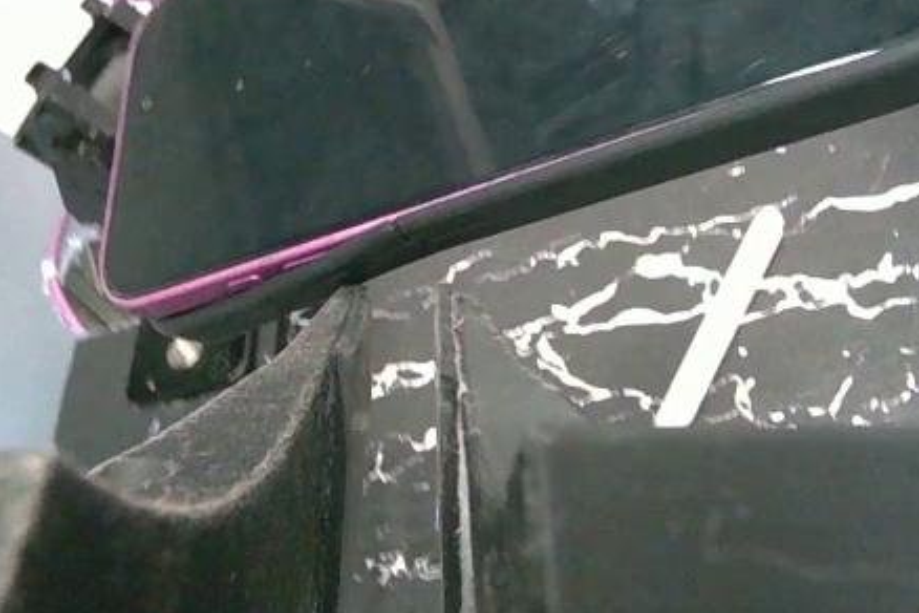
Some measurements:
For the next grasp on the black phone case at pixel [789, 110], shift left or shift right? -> Right.
